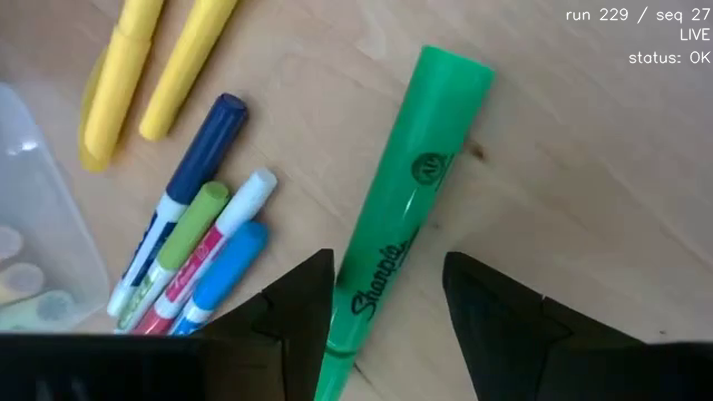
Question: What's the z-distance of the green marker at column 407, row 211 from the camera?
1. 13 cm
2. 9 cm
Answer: 2

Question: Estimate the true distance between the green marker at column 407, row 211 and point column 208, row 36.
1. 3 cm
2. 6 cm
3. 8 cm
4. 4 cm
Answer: 3

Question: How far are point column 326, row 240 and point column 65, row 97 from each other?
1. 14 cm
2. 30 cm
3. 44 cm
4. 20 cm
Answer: 1

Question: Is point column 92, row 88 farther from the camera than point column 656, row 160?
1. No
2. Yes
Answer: 2

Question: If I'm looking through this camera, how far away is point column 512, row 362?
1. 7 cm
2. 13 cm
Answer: 1

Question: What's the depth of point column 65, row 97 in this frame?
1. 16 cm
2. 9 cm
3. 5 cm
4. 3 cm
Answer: 1

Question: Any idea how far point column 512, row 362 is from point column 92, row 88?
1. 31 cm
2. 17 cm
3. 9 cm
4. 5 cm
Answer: 2

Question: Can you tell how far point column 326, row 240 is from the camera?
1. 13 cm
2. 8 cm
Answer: 1

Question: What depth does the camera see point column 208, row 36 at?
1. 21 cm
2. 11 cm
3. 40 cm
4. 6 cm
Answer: 2

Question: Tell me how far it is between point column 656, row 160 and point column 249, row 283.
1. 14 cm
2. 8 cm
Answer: 1

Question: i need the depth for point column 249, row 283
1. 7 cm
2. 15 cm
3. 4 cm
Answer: 2

